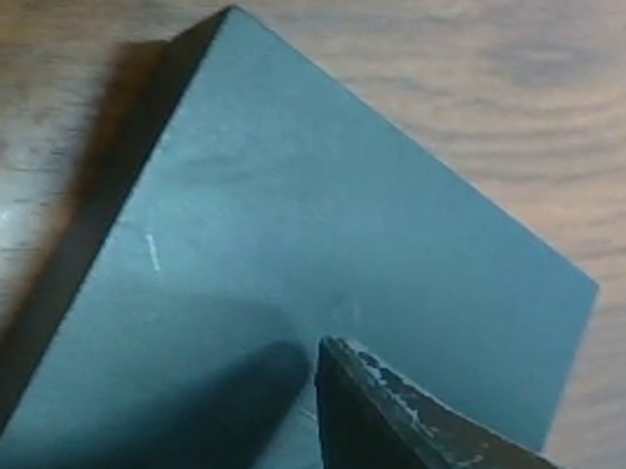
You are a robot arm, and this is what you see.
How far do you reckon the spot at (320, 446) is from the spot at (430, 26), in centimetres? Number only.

10

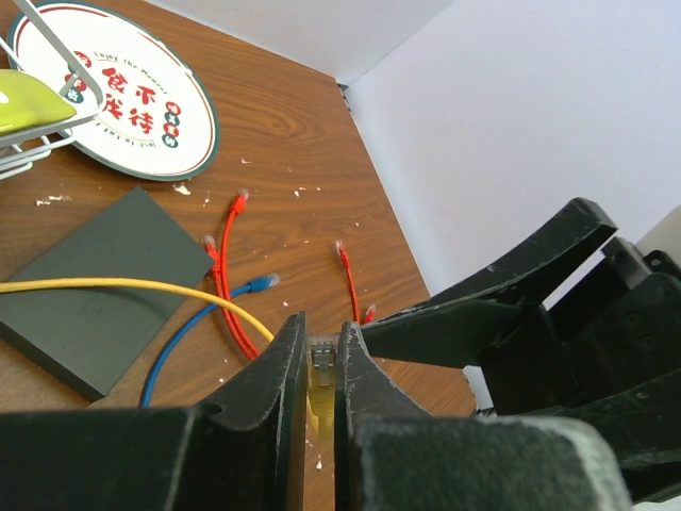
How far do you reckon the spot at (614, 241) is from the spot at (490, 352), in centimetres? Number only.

8

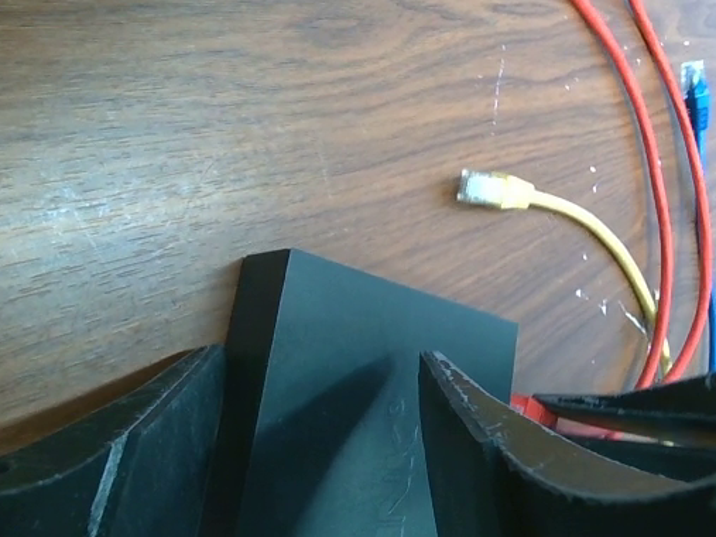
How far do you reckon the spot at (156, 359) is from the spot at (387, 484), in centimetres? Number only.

7

